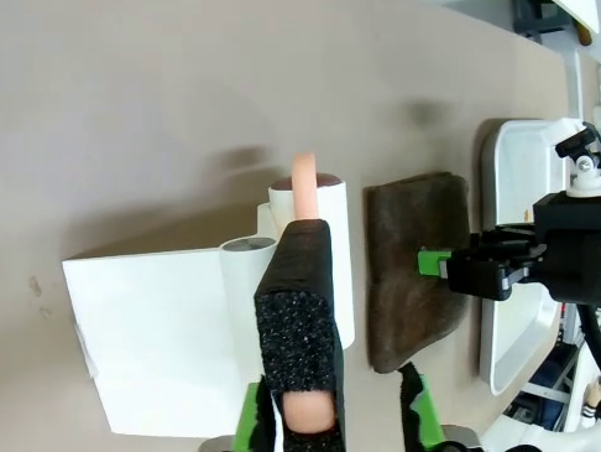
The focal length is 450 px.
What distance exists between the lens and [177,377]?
8.19 inches

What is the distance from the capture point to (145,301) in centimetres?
20.2

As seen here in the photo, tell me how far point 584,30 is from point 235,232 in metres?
3.417

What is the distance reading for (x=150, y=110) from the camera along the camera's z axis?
0.228 m

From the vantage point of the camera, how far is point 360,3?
1.083ft

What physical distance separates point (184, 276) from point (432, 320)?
0.965ft

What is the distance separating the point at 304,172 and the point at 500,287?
0.187 meters

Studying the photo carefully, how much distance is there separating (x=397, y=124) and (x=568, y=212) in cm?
15.9

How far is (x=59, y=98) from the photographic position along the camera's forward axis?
19.4 cm

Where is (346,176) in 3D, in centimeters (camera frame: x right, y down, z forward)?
(3.5, -3.7, 33.6)

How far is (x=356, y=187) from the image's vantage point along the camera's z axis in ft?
1.133

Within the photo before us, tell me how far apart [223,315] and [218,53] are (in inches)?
6.06

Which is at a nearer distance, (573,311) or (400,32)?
(400,32)

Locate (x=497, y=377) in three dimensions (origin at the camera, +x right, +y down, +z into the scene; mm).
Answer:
(284, 212, 575)

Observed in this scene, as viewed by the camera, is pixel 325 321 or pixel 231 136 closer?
pixel 325 321

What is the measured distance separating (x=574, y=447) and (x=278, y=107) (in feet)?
2.775

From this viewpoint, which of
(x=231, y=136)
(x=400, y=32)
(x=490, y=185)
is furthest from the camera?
(x=490, y=185)

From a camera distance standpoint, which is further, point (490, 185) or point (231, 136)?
point (490, 185)

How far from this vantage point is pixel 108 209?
8.58 inches

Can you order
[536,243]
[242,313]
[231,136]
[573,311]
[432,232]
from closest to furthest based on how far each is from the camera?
[242,313] < [231,136] < [536,243] < [432,232] < [573,311]

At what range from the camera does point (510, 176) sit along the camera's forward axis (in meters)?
0.549

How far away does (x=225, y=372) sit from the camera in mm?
203

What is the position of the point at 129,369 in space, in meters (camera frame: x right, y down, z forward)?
(-0.088, 0.073, 0.211)
